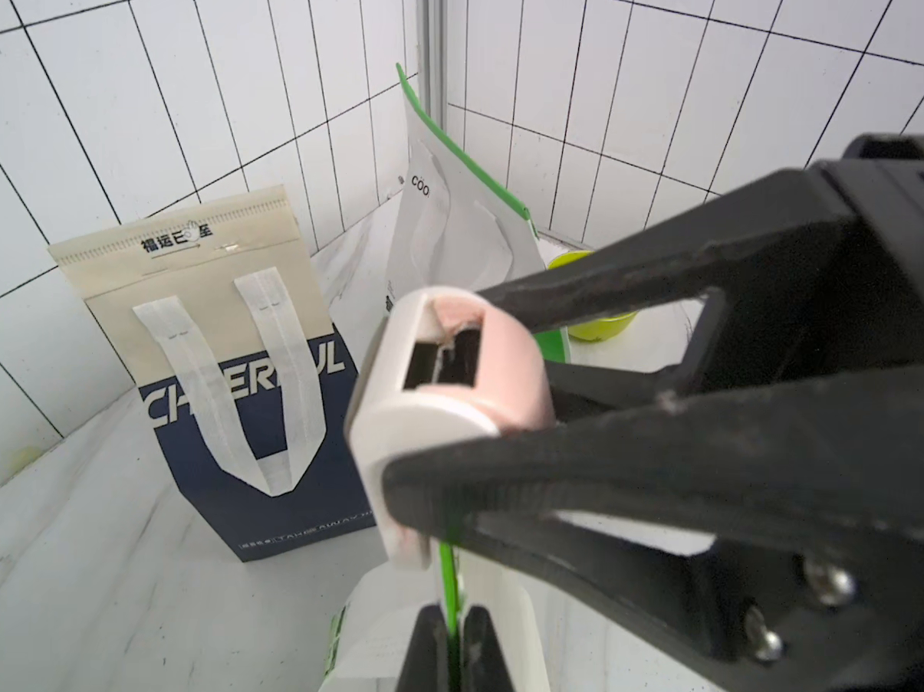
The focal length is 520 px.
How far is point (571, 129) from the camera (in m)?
0.681
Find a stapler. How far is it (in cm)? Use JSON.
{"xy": [442, 385], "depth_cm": 8.7}
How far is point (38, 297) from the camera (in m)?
0.440
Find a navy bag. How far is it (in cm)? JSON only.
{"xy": [258, 434], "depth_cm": 32.8}
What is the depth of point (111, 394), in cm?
52.7
